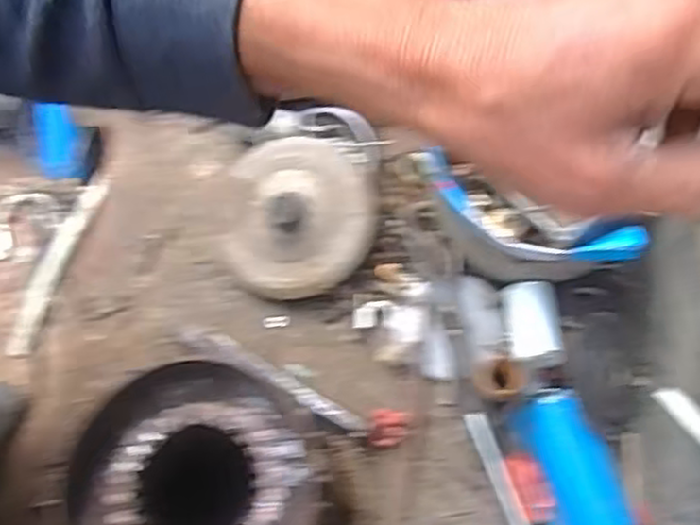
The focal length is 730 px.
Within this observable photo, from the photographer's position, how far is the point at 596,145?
0.723 ft

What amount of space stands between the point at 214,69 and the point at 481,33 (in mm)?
99

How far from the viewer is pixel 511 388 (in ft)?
1.827

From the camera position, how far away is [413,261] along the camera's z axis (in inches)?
25.53

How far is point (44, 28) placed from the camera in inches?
10.96

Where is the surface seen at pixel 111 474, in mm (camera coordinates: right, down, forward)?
(-147, 133, 468)

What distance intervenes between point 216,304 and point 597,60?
0.506 m

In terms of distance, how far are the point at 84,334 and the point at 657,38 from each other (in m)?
0.599

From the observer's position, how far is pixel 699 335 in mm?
474

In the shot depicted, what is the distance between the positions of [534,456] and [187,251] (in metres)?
0.364

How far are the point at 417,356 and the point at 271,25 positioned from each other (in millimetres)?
407

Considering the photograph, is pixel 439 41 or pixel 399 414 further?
pixel 399 414

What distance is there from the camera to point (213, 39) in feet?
0.871

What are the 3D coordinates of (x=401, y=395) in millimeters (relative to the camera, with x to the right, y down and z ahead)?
(45, 113, 616)

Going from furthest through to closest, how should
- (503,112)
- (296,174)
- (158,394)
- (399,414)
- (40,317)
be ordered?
(40,317), (296,174), (399,414), (158,394), (503,112)

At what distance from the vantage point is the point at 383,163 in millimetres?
697

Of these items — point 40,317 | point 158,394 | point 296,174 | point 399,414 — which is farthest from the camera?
point 40,317

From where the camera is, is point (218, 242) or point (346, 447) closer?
point (346, 447)

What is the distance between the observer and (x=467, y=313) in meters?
0.618

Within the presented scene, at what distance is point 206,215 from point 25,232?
1.074 feet

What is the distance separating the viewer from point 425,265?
0.645 m

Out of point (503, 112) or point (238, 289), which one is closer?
point (503, 112)

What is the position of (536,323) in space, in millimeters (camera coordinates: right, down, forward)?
(161, 52, 614)
